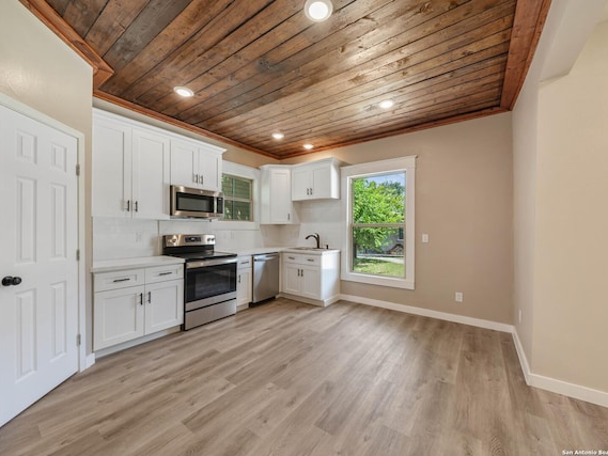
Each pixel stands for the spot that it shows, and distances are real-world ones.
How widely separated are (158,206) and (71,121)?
1.19 meters

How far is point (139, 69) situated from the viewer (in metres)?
2.43

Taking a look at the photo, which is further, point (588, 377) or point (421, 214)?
point (421, 214)

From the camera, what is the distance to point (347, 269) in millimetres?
4324

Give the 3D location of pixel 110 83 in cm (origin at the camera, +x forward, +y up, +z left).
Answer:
(269, 148, 197)

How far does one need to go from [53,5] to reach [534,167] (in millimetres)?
3670

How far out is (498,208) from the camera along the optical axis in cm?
301

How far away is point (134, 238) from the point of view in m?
3.19

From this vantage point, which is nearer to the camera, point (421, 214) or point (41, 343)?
point (41, 343)

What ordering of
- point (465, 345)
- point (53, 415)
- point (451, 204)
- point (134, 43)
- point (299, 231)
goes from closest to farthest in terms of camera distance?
point (53, 415) < point (134, 43) < point (465, 345) < point (451, 204) < point (299, 231)

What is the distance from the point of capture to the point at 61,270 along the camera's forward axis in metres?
2.08

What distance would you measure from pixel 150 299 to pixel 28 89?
1988 millimetres

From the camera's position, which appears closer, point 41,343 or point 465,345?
point 41,343

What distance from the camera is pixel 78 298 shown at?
2.24 m

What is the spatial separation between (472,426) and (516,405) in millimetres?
471

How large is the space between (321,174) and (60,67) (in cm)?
315

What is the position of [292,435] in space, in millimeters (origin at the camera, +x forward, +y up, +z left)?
(1551, -1257, 66)

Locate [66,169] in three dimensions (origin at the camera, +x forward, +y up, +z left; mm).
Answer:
(2120, 472, 1898)

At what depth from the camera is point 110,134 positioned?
279cm

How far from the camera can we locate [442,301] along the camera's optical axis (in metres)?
3.40

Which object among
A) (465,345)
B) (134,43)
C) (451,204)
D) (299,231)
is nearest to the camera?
(134,43)

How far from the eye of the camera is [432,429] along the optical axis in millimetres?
1565

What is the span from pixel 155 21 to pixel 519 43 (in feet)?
8.85
